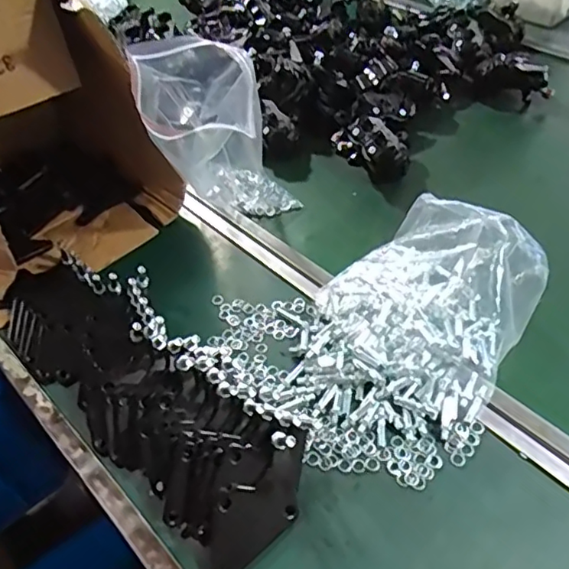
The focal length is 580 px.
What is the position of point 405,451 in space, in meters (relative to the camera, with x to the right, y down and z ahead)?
(0.106, 0.145, 0.507)

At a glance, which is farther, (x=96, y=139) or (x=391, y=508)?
(x=96, y=139)

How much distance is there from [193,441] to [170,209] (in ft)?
1.160

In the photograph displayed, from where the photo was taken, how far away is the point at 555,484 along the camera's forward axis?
0.478 metres

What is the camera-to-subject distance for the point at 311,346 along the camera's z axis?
1.909ft

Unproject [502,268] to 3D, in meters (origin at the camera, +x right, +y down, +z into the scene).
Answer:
(0.205, -0.015, 0.549)

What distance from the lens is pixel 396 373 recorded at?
0.547 m

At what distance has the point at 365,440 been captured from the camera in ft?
1.700

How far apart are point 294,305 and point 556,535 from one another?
318mm

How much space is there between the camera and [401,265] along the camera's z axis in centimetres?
61.2

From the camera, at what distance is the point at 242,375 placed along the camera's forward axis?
22.58 inches

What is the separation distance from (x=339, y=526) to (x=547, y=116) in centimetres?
68.3

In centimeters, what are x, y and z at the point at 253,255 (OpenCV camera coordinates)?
(-3.7, -3.5, 70.0)

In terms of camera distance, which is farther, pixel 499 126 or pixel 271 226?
pixel 499 126

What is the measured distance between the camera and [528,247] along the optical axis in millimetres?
561

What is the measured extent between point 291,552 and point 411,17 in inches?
36.63

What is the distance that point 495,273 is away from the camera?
21.51 inches

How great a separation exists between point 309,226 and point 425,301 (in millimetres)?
199

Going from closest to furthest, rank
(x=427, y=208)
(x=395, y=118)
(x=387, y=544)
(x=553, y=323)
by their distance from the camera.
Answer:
(x=387, y=544) → (x=553, y=323) → (x=427, y=208) → (x=395, y=118)

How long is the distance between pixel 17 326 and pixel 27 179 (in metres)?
0.242

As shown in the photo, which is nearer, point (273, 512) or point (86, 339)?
point (273, 512)

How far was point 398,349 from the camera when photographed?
560 mm

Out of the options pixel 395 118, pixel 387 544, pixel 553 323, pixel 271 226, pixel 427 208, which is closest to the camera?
pixel 387 544
